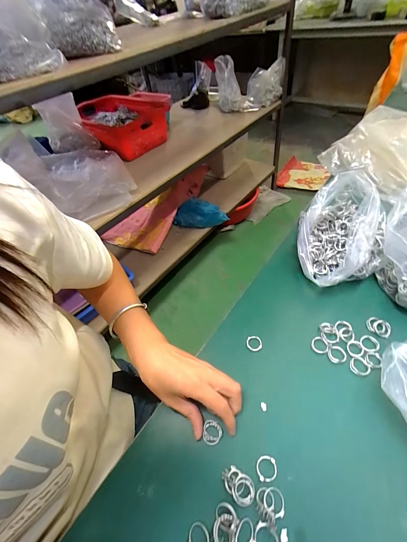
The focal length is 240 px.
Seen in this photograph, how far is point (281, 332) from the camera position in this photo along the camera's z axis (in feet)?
1.151

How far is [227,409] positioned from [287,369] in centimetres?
10.2

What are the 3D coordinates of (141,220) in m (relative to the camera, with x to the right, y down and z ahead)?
(-0.351, -0.285, 1.372)

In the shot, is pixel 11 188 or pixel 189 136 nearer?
pixel 11 188

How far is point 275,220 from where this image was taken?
1533 millimetres

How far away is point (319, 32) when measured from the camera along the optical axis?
1.259 meters

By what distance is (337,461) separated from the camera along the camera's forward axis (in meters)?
0.256

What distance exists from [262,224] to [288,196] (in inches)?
11.56

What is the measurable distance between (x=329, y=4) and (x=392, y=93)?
1311mm

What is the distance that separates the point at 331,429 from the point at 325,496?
0.060 metres

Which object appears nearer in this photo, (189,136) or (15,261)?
(15,261)

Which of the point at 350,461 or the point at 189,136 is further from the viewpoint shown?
the point at 189,136

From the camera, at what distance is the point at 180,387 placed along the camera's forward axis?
260 mm

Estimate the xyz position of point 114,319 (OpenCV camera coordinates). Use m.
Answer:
(-0.122, 0.067, 0.332)

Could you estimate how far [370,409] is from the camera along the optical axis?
11.00 inches

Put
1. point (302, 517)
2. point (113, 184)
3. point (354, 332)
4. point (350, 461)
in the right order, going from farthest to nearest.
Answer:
1. point (113, 184)
2. point (354, 332)
3. point (350, 461)
4. point (302, 517)

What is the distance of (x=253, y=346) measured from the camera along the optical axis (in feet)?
1.108

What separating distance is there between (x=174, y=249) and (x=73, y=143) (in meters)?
0.599

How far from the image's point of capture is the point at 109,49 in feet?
2.058

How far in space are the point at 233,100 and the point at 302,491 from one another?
57.36 inches

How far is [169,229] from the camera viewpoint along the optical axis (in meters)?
1.273

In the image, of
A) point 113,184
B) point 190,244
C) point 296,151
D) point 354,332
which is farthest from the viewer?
point 296,151

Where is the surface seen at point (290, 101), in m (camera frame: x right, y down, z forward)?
(0.802, -1.559, 2.235)
